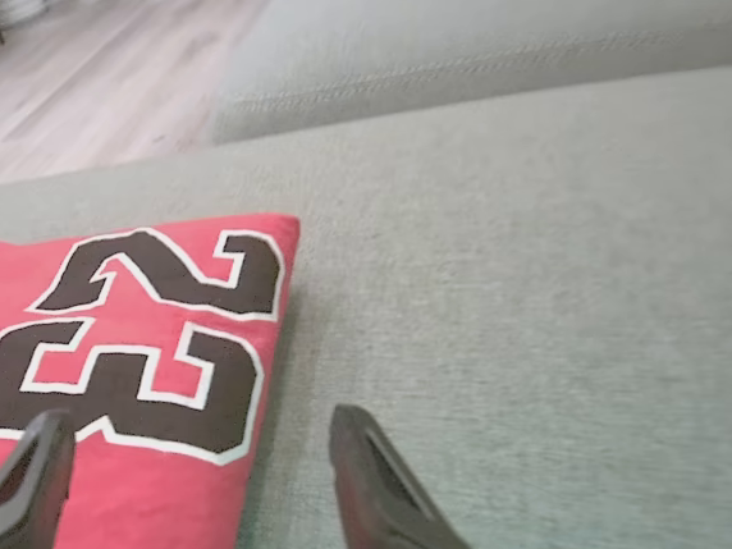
[request] Does pixel (x=71, y=251) appear closer to the camera than pixel (x=595, y=229) in this picture?
[reply] yes
[request] Does pixel (x=704, y=3) appear closer to the camera than pixel (x=260, y=277) in this picture?
[reply] no
[request] Does pixel (x=690, y=385) appear closer to the camera than pixel (x=175, y=110) in this picture?
[reply] yes
